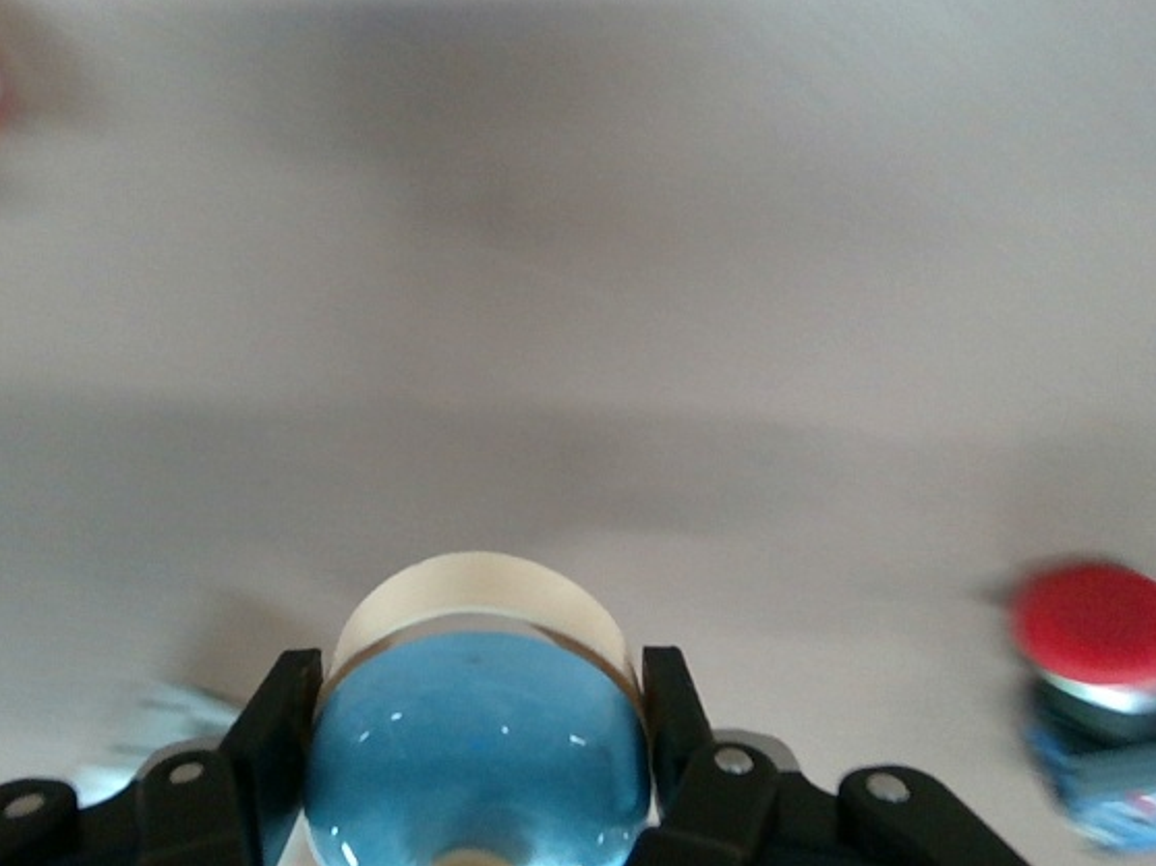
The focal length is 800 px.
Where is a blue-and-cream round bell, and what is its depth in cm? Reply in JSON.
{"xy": [475, 738], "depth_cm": 11.5}
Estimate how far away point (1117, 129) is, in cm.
16.7
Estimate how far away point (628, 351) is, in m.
0.200
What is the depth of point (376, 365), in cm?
21.0
